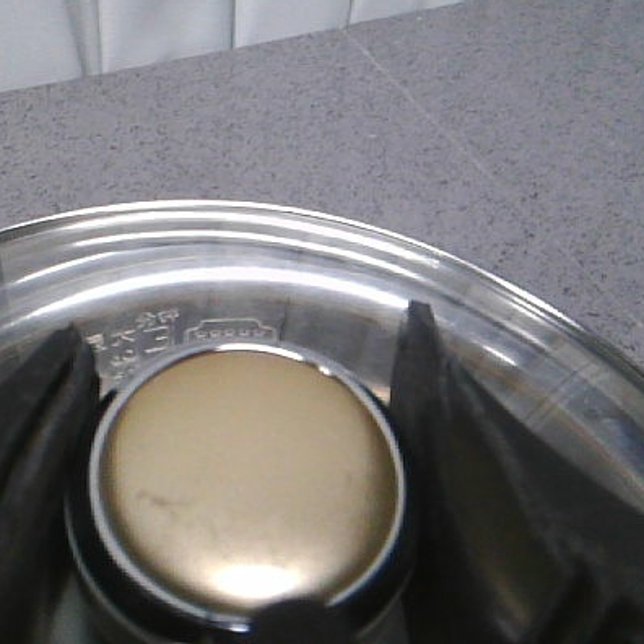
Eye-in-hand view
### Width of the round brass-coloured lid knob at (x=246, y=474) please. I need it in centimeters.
Probably around 3.7 centimeters.

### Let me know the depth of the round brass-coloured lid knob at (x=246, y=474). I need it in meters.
Somewhere near 0.097 meters.

